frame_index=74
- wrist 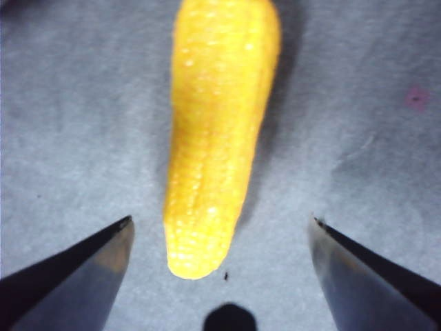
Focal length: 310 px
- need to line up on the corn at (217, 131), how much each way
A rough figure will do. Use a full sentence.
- The in-plane displacement between the gripper axis and the corn at (217, 131) amounts to 3 millimetres left and 41 millimetres up.
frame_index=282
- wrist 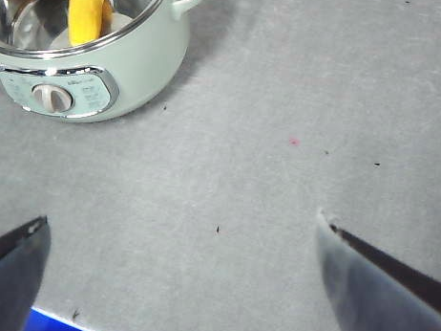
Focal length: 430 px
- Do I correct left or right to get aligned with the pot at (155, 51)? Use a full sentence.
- With the gripper as reference, the pot at (155, 51) sits to the left.
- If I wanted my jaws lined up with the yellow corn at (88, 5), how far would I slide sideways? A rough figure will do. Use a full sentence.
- The lateral move that lines the hand up with the yellow corn at (88, 5) is 116 millimetres left.
